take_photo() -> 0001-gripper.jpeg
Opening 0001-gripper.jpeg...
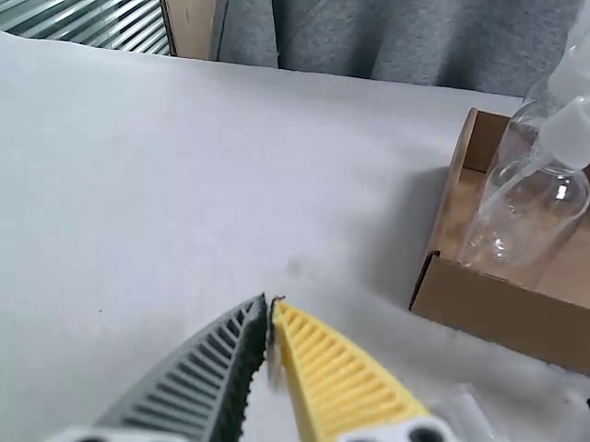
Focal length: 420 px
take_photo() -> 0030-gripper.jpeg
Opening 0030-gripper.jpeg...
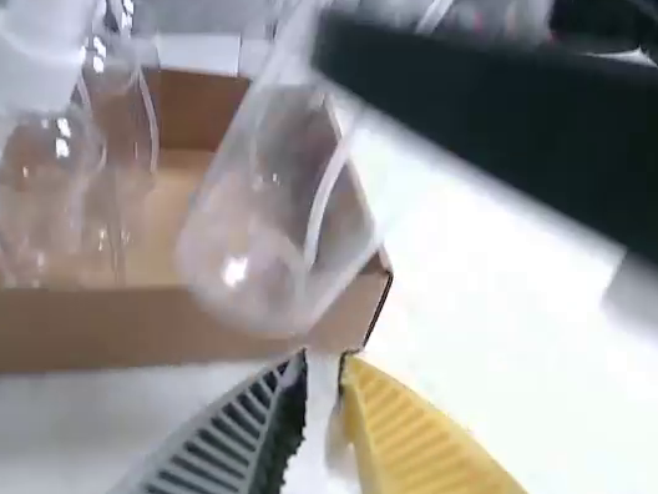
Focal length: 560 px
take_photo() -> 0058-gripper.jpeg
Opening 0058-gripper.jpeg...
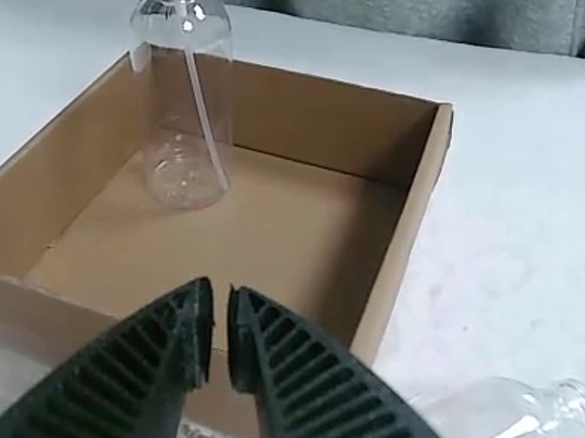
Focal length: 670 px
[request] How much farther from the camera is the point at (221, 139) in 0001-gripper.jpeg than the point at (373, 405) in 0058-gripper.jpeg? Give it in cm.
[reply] 26.5cm.
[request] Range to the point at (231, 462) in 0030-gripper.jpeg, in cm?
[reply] 9.2cm.
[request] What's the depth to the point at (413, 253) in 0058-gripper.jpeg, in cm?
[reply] 29.3cm.
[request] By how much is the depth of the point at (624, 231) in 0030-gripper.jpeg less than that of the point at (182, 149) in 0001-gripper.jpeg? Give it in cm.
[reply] 28.2cm.
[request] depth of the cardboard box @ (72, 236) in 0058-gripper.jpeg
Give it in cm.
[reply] 28.9cm.
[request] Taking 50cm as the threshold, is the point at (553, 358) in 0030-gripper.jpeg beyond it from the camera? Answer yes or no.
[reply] No.
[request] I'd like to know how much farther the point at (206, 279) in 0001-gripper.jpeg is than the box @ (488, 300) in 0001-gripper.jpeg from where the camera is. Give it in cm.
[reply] 4.6cm.
